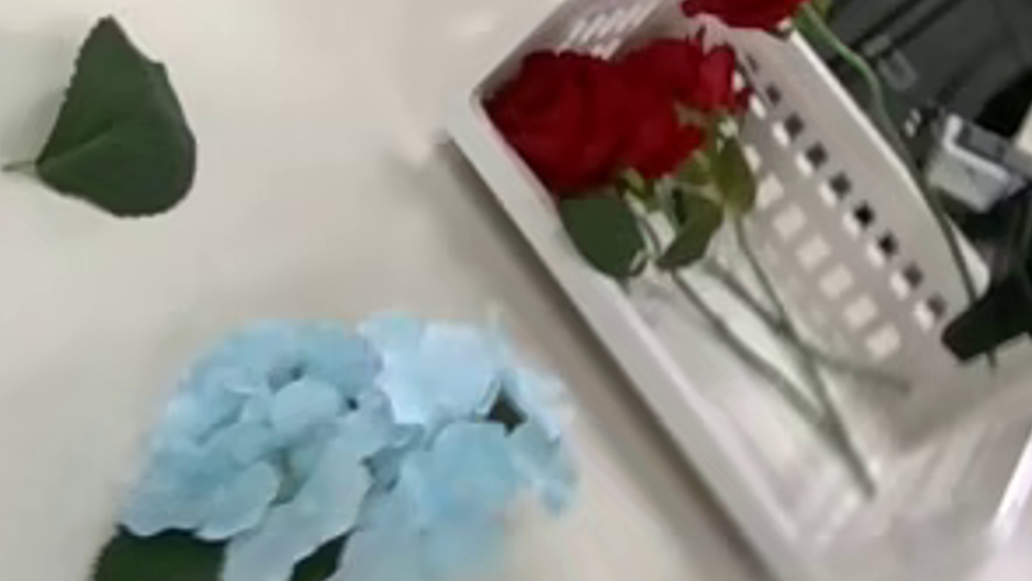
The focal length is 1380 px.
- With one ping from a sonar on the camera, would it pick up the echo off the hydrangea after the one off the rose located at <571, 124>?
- no
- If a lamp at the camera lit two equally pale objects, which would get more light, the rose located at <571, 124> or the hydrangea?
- the hydrangea
